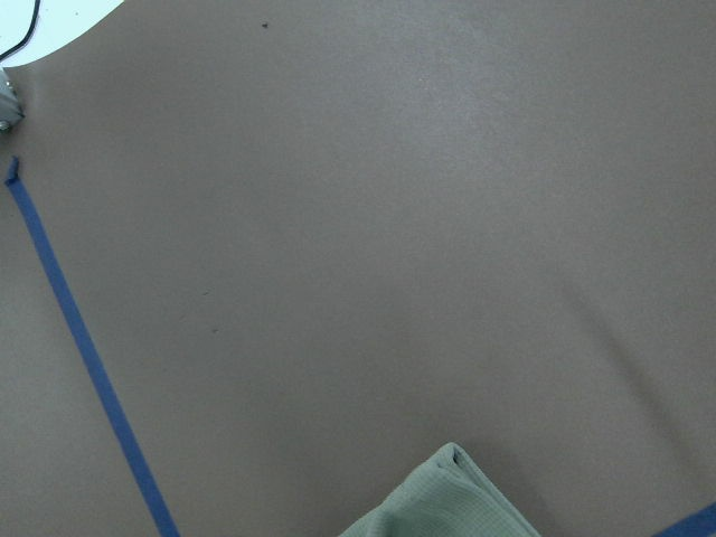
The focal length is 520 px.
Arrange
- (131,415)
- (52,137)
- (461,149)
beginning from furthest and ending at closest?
(52,137), (131,415), (461,149)

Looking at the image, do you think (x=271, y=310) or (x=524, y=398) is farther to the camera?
(x=271, y=310)

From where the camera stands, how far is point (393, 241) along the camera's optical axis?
263 millimetres

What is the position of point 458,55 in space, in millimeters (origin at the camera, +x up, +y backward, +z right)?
(110, -270, 51)

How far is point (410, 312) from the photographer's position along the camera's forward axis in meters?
0.25

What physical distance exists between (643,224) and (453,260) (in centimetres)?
8.6

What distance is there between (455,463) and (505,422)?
0.03m

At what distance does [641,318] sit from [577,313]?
0.03m

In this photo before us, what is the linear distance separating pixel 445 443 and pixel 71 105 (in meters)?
0.30

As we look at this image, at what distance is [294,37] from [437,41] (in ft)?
0.27

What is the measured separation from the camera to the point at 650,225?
234 mm

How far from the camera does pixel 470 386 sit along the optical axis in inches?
9.50

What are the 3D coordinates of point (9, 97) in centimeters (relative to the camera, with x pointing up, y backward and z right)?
(10.4, -31.7, -21.5)

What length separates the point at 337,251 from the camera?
0.883 feet

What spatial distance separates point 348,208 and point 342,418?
10.7cm

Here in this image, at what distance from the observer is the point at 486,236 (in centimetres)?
25.1

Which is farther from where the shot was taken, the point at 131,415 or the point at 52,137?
the point at 52,137

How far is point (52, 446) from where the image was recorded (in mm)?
291

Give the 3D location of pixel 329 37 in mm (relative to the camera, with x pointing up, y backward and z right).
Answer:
(128, -289, -17)

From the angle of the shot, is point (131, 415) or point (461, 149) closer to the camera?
point (461, 149)

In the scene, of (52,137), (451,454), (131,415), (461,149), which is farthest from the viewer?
(52,137)

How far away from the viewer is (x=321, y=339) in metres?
0.26

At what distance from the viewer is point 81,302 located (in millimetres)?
301
